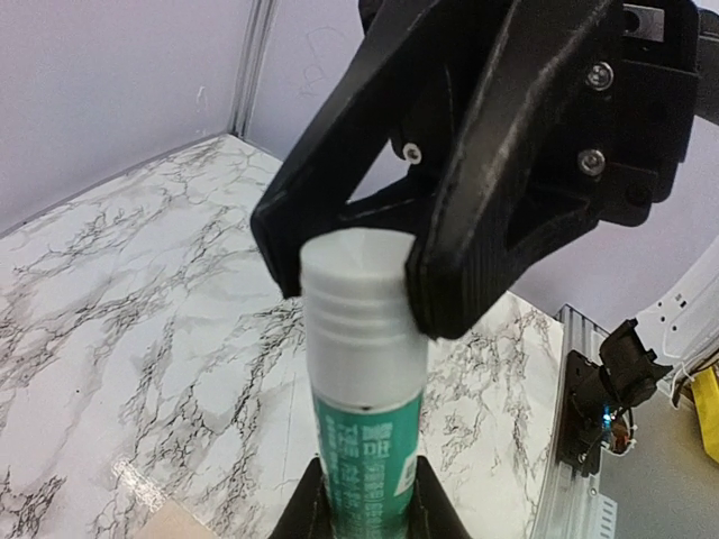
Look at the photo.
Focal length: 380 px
(1) What does the white cap at 365,343 measure lengthwise?
Solution: Approx. 2.6 cm
(2) Grasp planning: width of the white cap at 365,343?
Solution: Approx. 1.4 cm
(3) What's the range from the camera to the white cap at 365,343?
Solution: Approx. 4.8 cm
